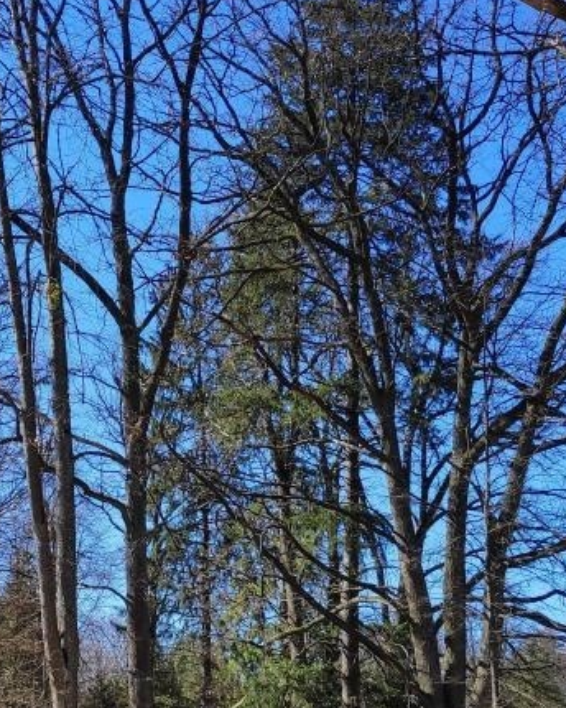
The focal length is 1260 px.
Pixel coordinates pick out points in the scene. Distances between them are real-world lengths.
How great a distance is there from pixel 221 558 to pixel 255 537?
2.81 metres

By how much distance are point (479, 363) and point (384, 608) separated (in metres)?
9.02

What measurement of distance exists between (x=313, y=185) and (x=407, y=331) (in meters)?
4.01

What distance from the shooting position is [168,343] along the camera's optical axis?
19.2 m

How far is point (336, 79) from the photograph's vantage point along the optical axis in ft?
72.9

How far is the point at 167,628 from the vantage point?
32.0 metres

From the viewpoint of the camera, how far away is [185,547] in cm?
2501

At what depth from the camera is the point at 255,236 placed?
23.7m

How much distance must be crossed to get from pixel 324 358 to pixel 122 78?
9469mm

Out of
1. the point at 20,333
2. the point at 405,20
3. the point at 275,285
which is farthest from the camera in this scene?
the point at 275,285

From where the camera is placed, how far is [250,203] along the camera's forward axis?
63.8 ft

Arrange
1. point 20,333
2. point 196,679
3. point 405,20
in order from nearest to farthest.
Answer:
point 20,333 < point 405,20 < point 196,679

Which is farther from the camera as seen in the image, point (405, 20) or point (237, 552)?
point (237, 552)

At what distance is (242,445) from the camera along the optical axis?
24231mm

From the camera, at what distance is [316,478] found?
93.7 ft

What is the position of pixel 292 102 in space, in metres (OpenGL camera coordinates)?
(0.13, 4.94, -25.61)

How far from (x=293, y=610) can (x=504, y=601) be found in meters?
8.60

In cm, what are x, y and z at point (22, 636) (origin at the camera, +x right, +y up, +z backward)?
(-572, -621, -2686)

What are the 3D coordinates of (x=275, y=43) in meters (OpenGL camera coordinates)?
(-0.16, 5.14, -21.57)

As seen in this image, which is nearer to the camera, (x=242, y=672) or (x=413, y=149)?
(x=413, y=149)

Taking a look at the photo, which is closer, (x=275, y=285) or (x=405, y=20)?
(x=405, y=20)

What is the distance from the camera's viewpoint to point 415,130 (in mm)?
23753

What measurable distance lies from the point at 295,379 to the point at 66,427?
440 inches
